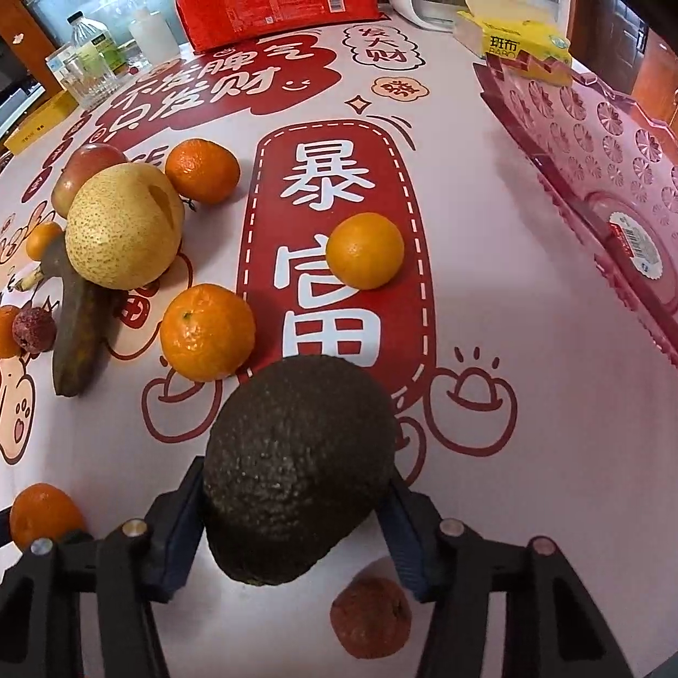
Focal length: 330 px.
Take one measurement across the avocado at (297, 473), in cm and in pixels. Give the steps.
True size ~ 5.2 cm
Opposite edges: (229, 397), (350, 532)
Size in the image = sqrt((350 - 229)**2 + (532 - 397)**2) = 181 px
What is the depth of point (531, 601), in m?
0.046
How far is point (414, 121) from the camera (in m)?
0.177
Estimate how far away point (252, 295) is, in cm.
15.9
